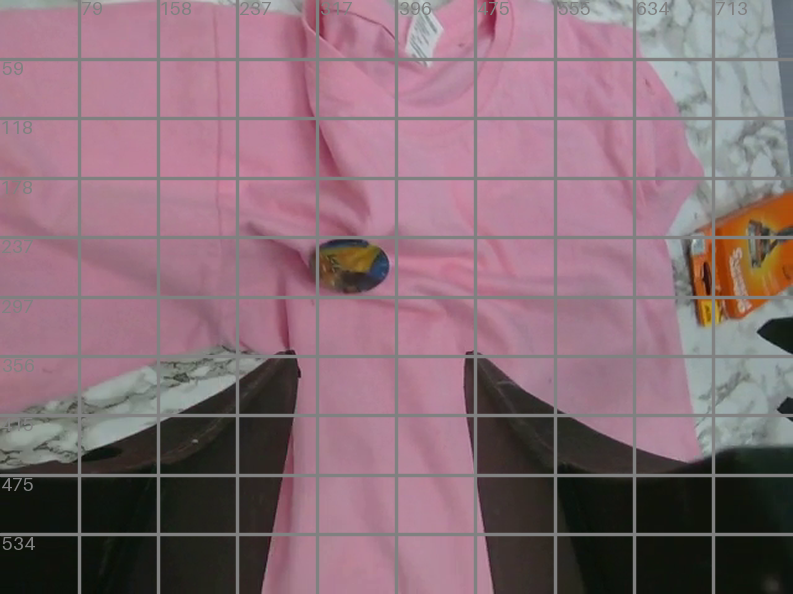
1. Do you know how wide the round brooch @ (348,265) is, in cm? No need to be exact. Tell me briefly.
I'd estimate 4 cm.
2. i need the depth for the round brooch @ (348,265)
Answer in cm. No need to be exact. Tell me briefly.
It's roughly 27 cm from the lens.
